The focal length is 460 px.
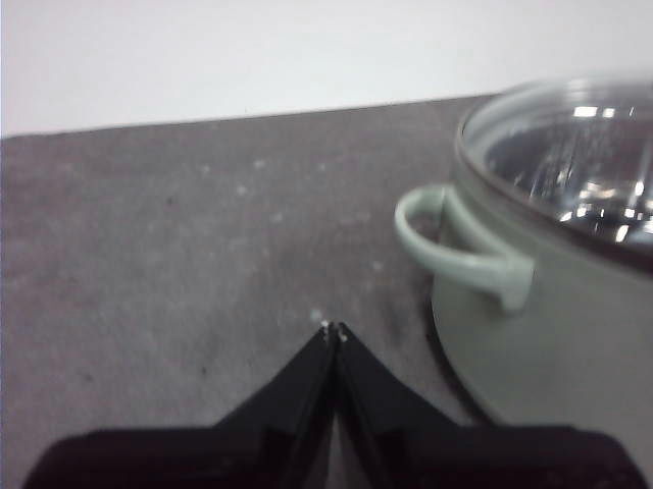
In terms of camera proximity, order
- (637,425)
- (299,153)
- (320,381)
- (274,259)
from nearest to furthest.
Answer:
(320,381) → (637,425) → (274,259) → (299,153)

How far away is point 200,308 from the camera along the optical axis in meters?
0.36

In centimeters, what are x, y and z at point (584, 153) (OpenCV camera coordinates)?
(16.7, -6.2, 31.2)

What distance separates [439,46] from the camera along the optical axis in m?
0.72

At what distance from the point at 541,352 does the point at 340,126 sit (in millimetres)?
536

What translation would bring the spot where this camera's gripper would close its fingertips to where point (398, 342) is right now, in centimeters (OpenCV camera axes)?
(4.4, 4.0, 18.2)

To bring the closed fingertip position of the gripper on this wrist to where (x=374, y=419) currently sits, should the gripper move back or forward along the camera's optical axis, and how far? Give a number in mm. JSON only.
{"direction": "back", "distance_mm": 52}

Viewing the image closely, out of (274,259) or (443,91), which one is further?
(443,91)

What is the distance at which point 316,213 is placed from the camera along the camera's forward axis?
467 millimetres

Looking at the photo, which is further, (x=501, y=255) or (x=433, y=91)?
(x=433, y=91)

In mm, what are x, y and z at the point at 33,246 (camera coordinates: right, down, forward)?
(-289, 1, 447)

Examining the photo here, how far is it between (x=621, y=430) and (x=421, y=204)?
125 mm

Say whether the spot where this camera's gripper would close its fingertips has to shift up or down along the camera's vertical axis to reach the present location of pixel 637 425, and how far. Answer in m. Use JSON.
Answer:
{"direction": "down", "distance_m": 0.038}

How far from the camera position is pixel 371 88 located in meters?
0.74

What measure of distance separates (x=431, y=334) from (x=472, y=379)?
3.29 inches

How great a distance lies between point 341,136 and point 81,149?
1.209ft

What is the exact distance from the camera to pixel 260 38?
2.244ft

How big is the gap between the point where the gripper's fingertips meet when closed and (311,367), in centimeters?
3.2

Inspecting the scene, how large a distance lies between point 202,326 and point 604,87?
1.044 ft

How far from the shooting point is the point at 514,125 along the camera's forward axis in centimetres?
28.8

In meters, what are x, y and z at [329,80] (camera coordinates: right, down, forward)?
(-0.008, -0.258, 0.727)

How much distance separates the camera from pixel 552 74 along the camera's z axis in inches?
29.92

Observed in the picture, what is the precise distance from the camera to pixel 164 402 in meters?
0.28

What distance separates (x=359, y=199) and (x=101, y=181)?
318 mm

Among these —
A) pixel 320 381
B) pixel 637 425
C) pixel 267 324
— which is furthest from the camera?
pixel 267 324

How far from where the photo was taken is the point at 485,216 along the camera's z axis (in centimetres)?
19.9

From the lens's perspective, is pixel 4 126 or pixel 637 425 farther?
pixel 4 126
